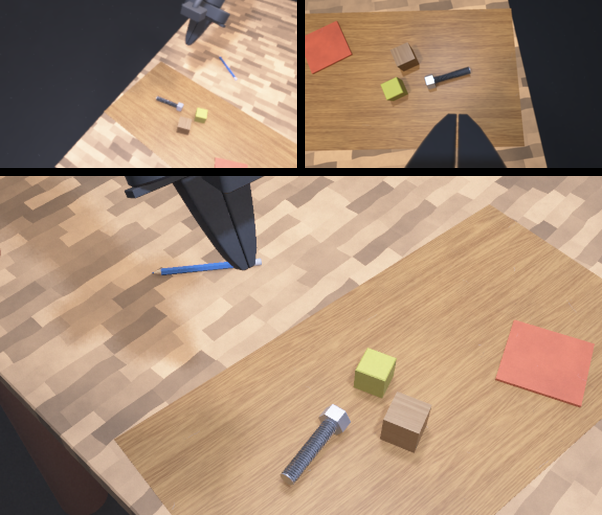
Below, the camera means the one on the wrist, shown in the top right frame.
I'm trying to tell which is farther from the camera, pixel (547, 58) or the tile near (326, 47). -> pixel (547, 58)
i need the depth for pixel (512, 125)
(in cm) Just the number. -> 28.3
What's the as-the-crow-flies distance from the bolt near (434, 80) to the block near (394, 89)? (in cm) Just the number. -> 7.3
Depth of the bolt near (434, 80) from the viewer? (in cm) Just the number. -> 27.9
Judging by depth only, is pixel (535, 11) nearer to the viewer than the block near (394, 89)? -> No.
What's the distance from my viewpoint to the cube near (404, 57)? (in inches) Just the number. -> 10.7
